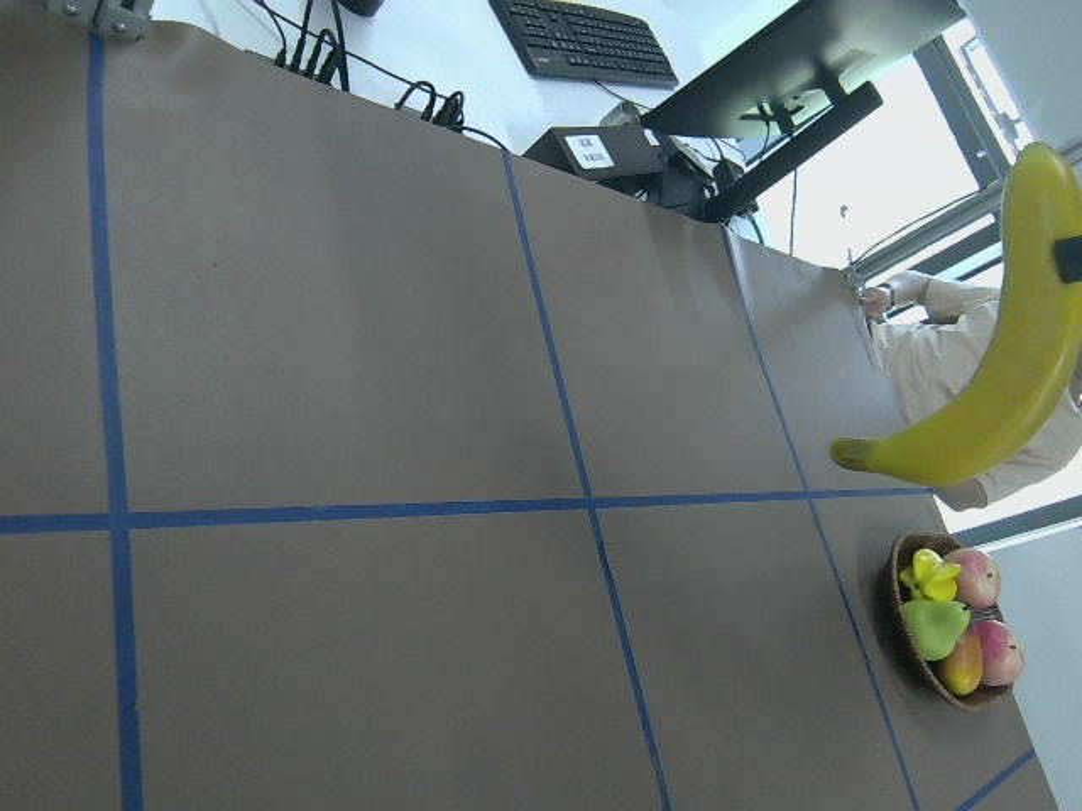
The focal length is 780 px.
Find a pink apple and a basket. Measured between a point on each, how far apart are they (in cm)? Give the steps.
Pink apple: at (1001, 651), depth ≈ 101.5 cm
Basket: at (910, 541), depth ≈ 107.7 cm
Gap across the image ≈ 16.1 cm
Depth gap = 107.7 − 101.5 = 6.2 cm
Distance = √(gap across the image² + depth gap²) = √(16.1² + 6.2²) = 17.3 cm
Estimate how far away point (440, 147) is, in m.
0.785
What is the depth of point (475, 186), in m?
0.797
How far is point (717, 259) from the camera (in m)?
1.097
